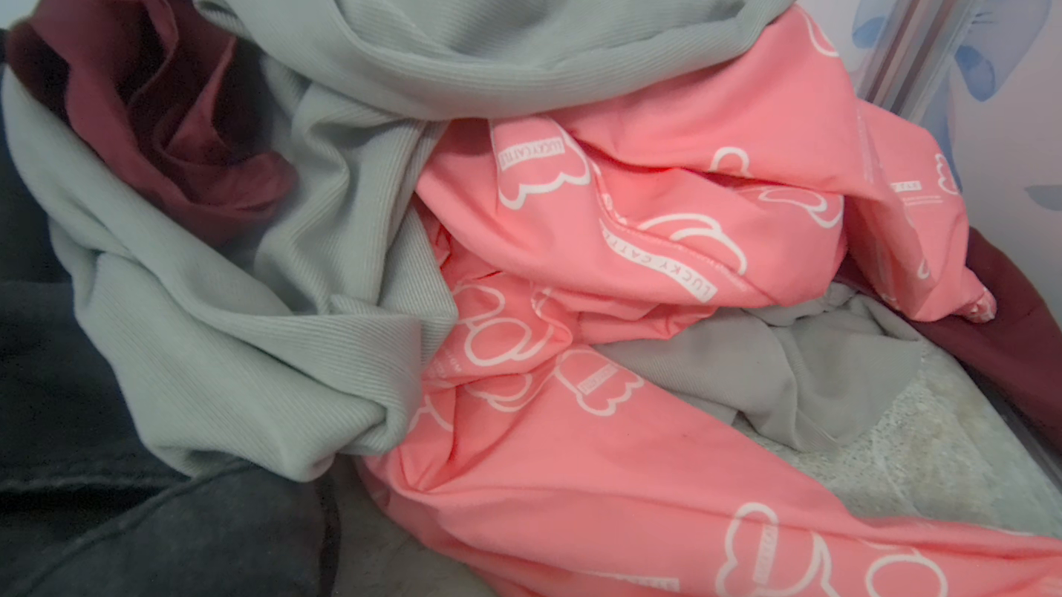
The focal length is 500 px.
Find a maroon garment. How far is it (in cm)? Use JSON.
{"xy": [122, 61], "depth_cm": 12.7}
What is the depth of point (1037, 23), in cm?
29.8
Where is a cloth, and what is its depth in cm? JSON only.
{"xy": [430, 27], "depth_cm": 11.9}
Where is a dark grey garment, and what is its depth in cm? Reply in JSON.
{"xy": [103, 592], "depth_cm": 8.8}
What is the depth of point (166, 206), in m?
0.125
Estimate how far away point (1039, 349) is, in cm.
25.3
